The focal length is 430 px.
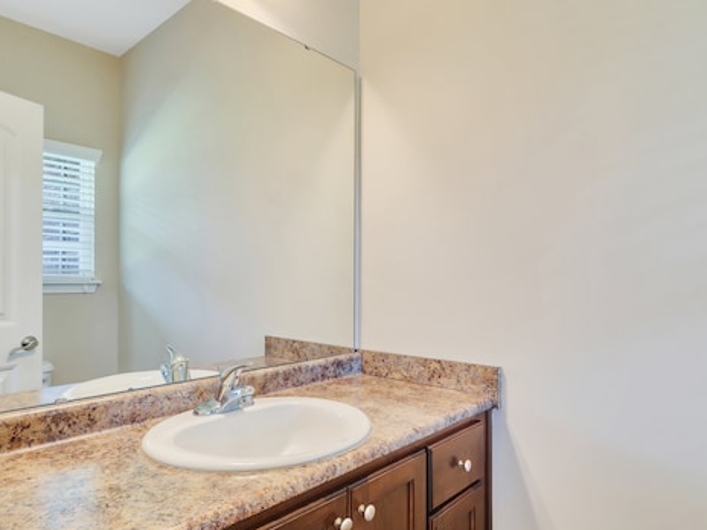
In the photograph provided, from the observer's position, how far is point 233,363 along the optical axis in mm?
1391

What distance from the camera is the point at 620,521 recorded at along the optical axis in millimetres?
1010

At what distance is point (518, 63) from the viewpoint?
1226 mm

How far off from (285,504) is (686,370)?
930mm

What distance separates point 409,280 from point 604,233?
0.63 m

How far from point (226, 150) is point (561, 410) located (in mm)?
1271

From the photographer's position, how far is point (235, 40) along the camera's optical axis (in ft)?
4.56

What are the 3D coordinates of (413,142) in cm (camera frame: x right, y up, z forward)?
(21, 42, 147)

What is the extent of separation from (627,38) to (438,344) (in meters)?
1.00

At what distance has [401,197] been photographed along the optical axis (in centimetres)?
150

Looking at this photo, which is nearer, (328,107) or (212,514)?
(212,514)

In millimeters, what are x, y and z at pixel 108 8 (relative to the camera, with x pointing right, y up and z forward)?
(-592, 630, 1143)

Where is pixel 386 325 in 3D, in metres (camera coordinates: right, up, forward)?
(0.12, -0.22, 1.53)

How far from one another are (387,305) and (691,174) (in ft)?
3.14

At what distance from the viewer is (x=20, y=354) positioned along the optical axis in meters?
1.03

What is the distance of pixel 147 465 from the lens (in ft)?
2.74

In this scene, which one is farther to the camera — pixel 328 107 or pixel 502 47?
pixel 328 107

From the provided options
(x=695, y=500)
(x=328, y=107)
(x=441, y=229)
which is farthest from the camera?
(x=328, y=107)

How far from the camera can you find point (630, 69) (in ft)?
3.37

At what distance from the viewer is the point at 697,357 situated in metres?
0.91

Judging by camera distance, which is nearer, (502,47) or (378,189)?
(502,47)

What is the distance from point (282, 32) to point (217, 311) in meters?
0.94

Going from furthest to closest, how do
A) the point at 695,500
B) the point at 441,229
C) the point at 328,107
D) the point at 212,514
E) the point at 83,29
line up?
1. the point at 328,107
2. the point at 441,229
3. the point at 83,29
4. the point at 695,500
5. the point at 212,514
